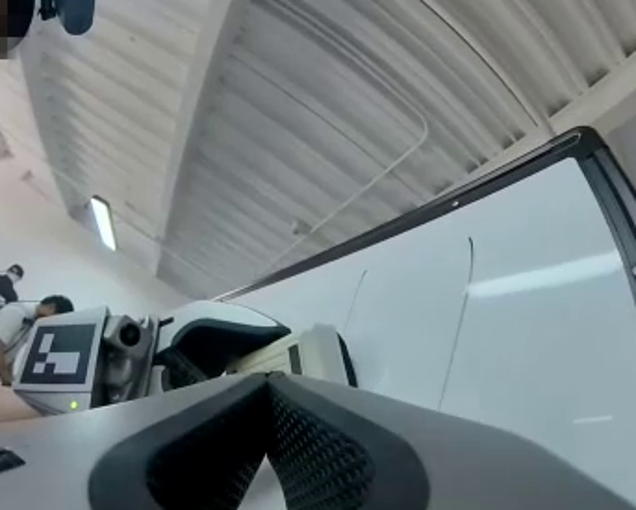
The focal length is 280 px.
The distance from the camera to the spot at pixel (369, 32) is 1.101 metres.
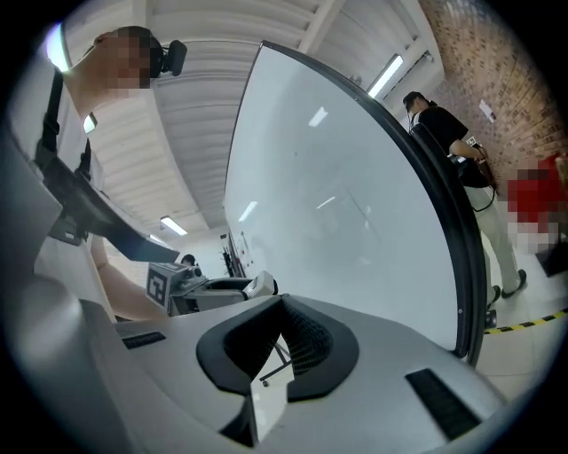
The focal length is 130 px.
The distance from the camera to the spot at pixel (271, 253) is 0.558 metres.
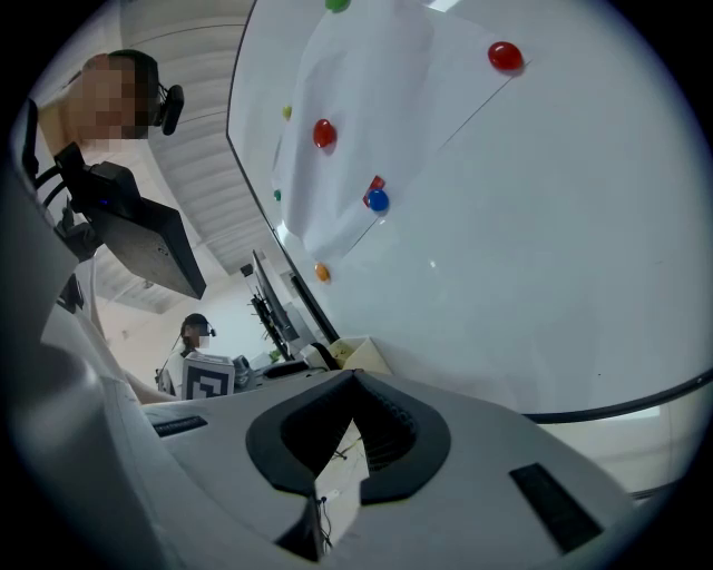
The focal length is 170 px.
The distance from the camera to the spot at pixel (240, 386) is 0.160 metres.
